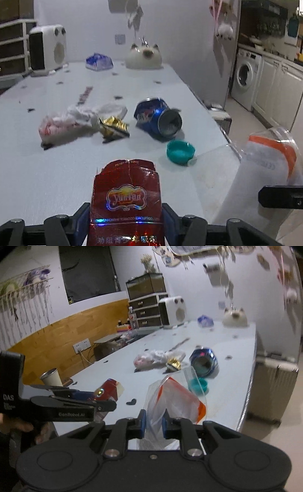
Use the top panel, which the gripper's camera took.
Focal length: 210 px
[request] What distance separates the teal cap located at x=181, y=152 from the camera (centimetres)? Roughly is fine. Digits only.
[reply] 37
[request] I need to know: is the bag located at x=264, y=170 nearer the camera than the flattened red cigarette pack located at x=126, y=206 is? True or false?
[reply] false
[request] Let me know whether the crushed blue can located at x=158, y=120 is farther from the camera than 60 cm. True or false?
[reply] false
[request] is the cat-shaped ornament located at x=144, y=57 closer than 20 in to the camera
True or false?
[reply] false
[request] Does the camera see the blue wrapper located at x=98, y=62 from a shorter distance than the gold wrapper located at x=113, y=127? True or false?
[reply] false
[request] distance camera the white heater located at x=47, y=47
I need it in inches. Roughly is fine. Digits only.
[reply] 31
